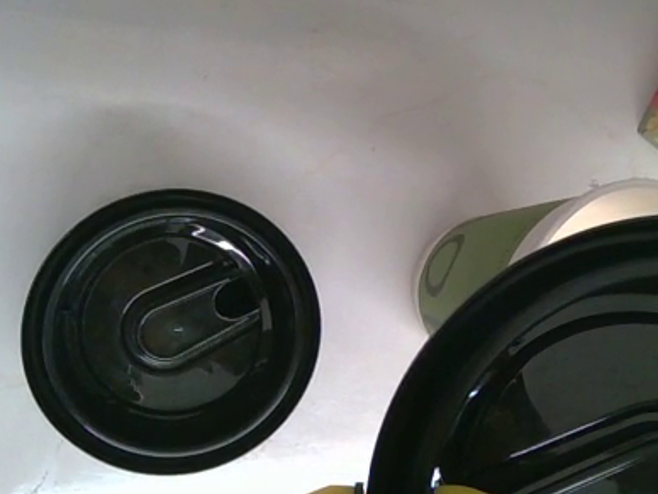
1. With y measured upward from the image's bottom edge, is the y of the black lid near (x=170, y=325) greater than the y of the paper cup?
no
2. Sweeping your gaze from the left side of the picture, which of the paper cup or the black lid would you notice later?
the paper cup
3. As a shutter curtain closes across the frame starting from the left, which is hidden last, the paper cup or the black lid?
the paper cup
